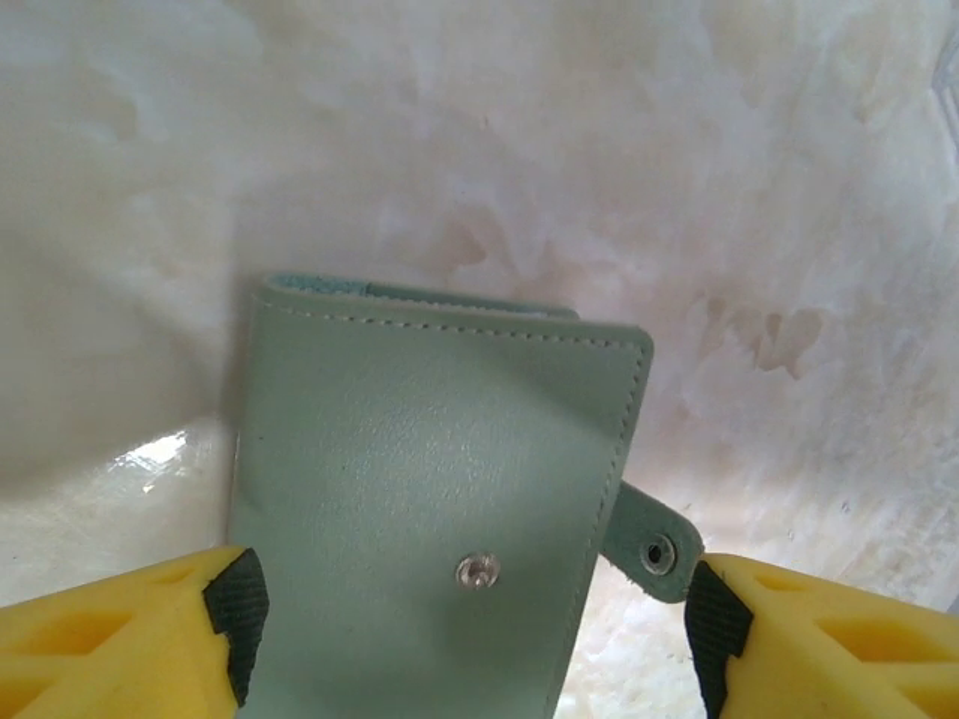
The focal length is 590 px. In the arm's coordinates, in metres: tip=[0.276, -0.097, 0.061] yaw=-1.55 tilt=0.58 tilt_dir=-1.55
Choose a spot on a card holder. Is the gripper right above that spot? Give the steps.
Card holder: pixel (427, 510)
Going straight down, the gripper lands at: (413, 508)
Error right in the picture ≈ 0.003 m
Error up in the picture ≈ -0.001 m
Picture right, in the arm's axes = (cos(yaw), sin(yaw)) = (cos(-1.55), sin(-1.55)) = (0.021, -1.000)
Picture up, in the arm's axes = (-sin(yaw), cos(yaw)) = (1.000, 0.021)
Move = error right × picture right + error up × picture up = 0.003 × (0.021, -1.000) + (-0.001) × (1.000, 0.021) = (-0.001, -0.003) m
Target = tip + move = (0.276, -0.097) + (-0.001, -0.003) = (0.275, -0.100) m
Distance to move = √((-0.001)² + (-0.003)²) = 0.003 m
Lined up (within 0.02 m)? 0.003 < 0.02, so yes
